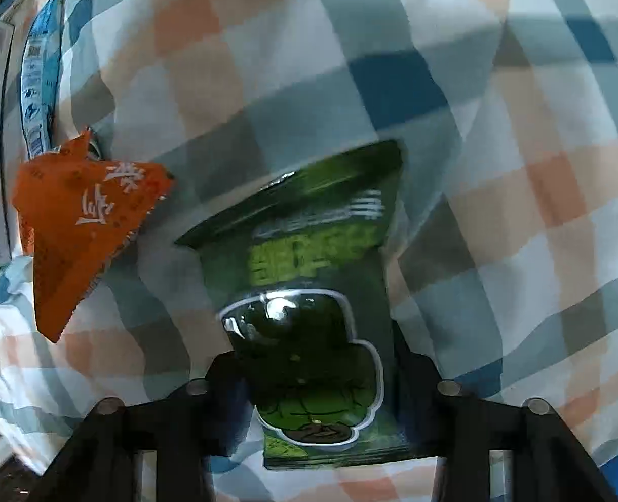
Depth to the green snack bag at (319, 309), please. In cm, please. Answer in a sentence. The distance from the camera to the green snack bag at (319, 309) is 8.3 cm.
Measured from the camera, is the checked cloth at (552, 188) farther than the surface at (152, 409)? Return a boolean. true
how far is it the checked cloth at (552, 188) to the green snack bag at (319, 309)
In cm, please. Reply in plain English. Straight-line distance, the checked cloth at (552, 188) to the green snack bag at (319, 309): 11.9 cm.
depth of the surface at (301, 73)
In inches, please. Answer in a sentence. Relative to the camera, the surface at (301, 73) sits at a depth of 4.4 in.
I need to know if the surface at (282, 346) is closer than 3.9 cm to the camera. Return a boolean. false
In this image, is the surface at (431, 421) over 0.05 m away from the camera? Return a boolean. true
